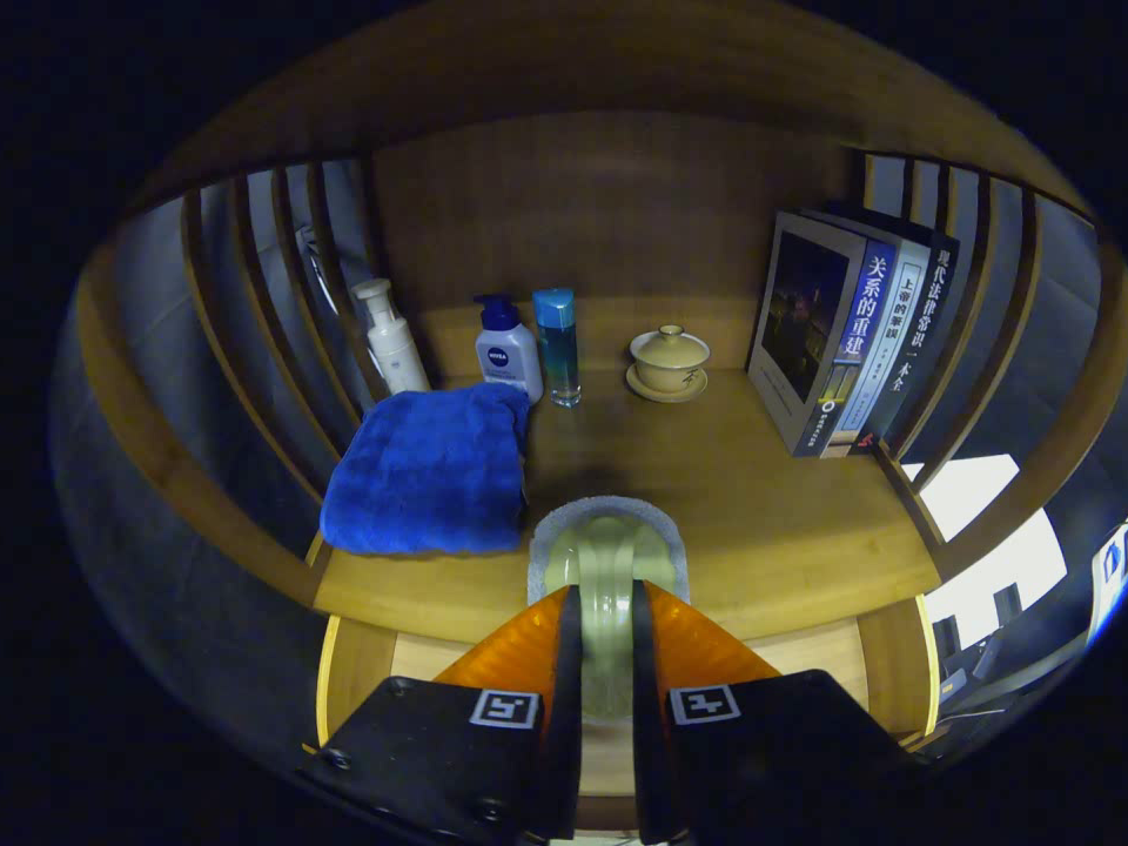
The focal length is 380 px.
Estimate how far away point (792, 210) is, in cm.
28.2
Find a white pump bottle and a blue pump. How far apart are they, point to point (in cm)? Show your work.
White pump bottle: at (394, 341), depth ≈ 35.1 cm
Blue pump: at (508, 350), depth ≈ 35.9 cm
Offset in the image plane ≈ 13.2 cm
Depth offset = 35.9 − 35.1 = 0.8 cm
Distance = √(offset in the image plane² + depth offset²) = √(13.2² + 0.8²) = 13.2 cm
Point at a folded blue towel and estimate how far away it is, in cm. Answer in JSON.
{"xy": [429, 472], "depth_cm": 25.5}
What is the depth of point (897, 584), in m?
0.204
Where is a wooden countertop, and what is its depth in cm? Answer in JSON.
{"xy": [760, 517], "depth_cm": 27.8}
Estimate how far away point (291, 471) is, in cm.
24.6
